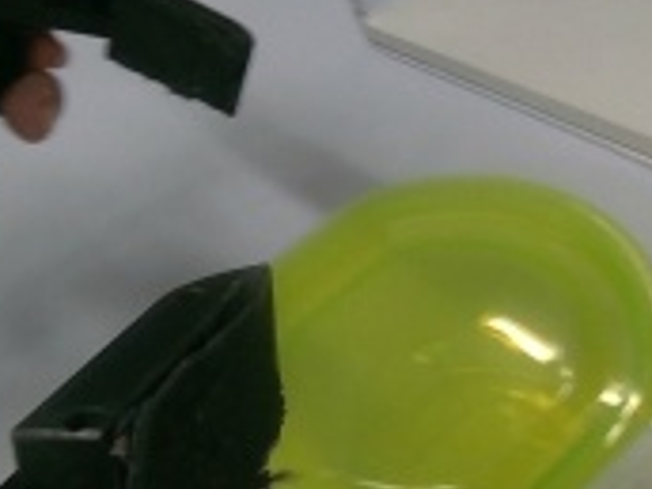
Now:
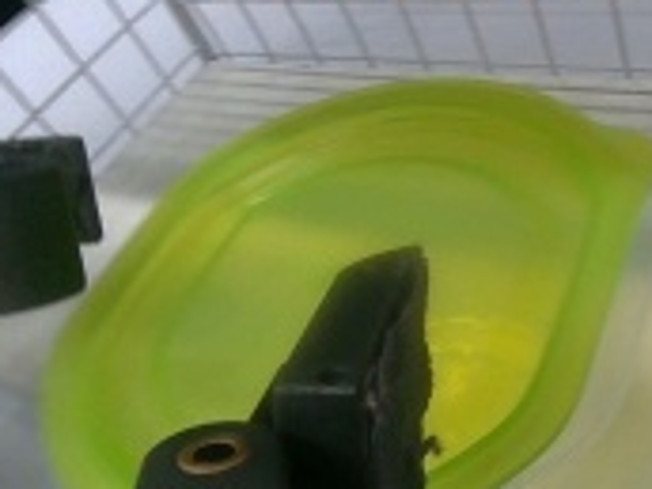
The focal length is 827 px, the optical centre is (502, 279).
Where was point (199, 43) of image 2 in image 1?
out of view
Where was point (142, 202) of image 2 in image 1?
out of view
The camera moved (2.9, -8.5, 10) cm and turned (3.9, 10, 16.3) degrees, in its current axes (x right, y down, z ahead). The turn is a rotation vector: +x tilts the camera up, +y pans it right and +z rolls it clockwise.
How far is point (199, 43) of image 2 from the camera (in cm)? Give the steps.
Same point in image 1: out of view, so can't triangulate
Estimated depth ≈ 34.0 cm
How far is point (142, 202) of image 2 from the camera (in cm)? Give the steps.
Same point in image 1: out of view, so can't triangulate
Estimated depth ≈ 28.5 cm
